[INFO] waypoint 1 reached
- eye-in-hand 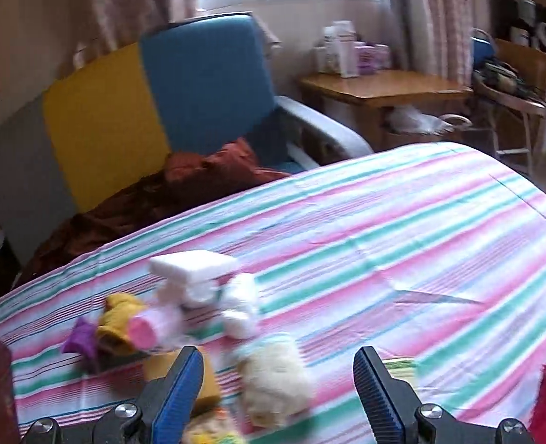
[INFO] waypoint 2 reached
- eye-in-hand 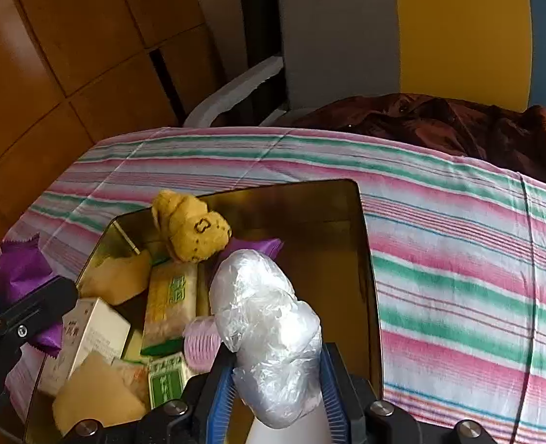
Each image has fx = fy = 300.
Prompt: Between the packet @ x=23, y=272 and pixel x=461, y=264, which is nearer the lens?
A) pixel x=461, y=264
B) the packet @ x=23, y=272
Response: B

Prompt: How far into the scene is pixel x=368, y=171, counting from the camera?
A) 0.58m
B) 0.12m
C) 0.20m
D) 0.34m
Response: D

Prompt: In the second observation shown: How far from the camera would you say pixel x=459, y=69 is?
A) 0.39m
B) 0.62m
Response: B

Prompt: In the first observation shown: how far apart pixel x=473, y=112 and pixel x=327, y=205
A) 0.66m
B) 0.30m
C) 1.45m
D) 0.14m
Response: C

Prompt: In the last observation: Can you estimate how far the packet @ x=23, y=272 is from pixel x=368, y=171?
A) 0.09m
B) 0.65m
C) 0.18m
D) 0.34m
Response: D

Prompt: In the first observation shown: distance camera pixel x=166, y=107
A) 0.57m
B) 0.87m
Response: B

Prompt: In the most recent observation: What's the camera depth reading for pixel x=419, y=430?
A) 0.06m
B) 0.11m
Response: A

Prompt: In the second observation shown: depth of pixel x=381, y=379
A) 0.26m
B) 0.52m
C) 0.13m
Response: C

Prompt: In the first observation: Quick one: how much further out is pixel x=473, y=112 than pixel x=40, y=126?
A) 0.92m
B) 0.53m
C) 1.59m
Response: B

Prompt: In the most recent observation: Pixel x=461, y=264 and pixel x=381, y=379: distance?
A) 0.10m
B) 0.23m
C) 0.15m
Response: C

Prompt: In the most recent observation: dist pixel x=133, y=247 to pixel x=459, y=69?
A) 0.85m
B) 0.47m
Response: A

